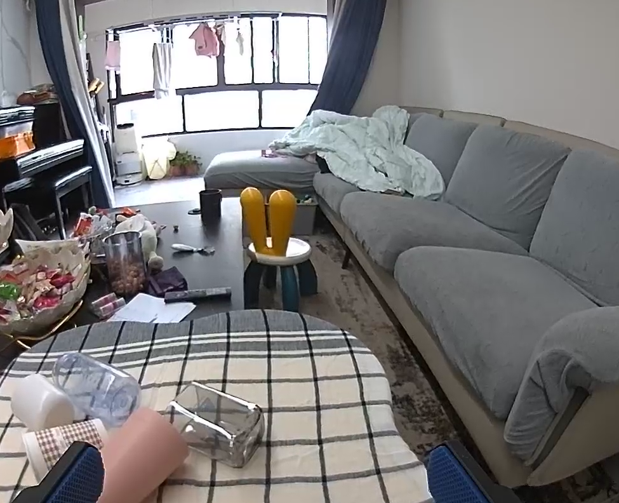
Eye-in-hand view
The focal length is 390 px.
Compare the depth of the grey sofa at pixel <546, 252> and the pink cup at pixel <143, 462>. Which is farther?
The grey sofa.
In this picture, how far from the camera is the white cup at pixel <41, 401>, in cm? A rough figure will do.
About 35 centimeters.
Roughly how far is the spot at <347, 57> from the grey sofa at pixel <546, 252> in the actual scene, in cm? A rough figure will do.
About 264 centimeters.
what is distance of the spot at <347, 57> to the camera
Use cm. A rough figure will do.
About 321 centimeters.
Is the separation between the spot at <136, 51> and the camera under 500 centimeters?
Yes.
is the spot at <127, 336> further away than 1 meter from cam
No.
